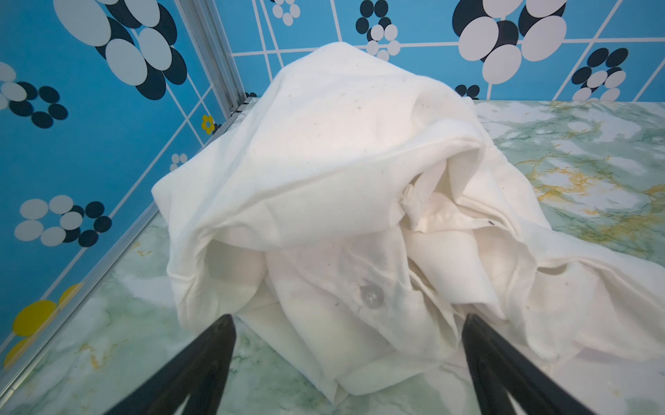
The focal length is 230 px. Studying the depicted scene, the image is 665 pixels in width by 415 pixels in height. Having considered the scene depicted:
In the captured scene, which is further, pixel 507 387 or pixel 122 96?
pixel 122 96

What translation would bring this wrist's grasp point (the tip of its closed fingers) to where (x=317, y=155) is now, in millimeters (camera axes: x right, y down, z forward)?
(-11, -66, 2)

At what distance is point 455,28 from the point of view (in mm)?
350

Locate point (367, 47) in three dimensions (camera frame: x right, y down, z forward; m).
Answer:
(0.036, -0.223, 0.378)

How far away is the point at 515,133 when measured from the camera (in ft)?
1.026

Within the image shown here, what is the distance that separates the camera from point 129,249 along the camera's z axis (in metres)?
0.216

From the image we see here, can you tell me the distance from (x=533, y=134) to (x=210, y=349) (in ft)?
1.298

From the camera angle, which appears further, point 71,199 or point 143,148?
point 143,148

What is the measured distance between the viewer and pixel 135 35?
28.0cm

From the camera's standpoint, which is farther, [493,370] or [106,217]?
[106,217]

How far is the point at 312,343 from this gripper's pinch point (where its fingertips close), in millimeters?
45

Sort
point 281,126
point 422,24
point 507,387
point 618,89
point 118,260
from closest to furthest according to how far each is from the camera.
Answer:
point 507,387
point 281,126
point 118,260
point 422,24
point 618,89

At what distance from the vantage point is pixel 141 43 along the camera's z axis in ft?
0.943

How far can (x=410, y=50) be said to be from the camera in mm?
375

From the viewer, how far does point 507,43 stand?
1.164 feet

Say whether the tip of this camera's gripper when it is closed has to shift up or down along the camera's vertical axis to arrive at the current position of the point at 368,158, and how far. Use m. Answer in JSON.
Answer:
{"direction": "up", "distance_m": 0.064}

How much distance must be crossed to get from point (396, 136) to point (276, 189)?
0.177ft

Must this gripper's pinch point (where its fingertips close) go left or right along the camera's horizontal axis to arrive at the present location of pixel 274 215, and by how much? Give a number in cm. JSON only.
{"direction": "left", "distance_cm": 2.7}

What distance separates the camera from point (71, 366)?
0.517 feet

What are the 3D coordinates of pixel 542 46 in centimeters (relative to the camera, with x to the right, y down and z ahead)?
(30.0, -21.0, 35.3)

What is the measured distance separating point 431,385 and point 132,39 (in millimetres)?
440

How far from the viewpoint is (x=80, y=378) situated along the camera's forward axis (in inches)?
6.02

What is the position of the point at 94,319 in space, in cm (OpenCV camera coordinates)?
(-19.1, 8.9, 17.7)

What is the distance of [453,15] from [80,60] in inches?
17.87

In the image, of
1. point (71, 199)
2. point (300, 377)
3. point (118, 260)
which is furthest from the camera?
point (71, 199)

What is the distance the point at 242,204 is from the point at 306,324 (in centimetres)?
7.4

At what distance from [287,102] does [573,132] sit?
380 mm
